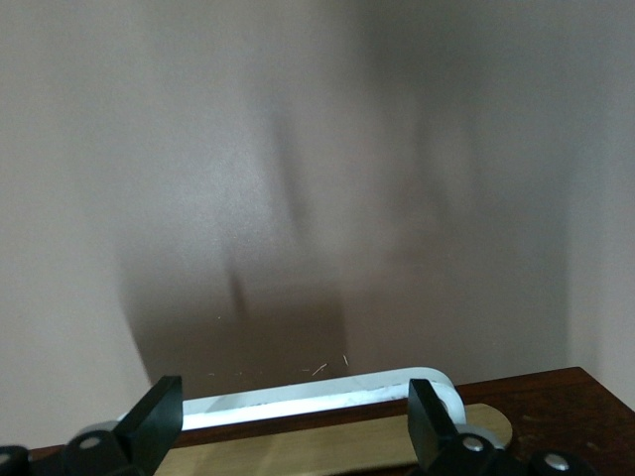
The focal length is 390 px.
<question>Judging from the image, how far is the spot at pixel (x=89, y=93) from the spot seen at (x=327, y=395)? Reply in plain English.</question>
<answer>Looks like 0.257 metres.</answer>
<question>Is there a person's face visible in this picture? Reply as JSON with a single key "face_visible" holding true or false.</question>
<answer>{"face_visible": false}</answer>
<question>depth from camera for the spot at pixel (x=383, y=85)
Reply in plain English.</question>
<answer>Estimated at 0.267 metres.</answer>
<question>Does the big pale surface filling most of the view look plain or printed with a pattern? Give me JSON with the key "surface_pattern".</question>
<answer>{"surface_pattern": "plain"}</answer>
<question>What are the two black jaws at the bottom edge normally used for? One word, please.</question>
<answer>Gripping</answer>
<question>I'm checking: the spot seen at (x=327, y=395) further than 0.2 metres from the camera?</question>
<answer>no</answer>
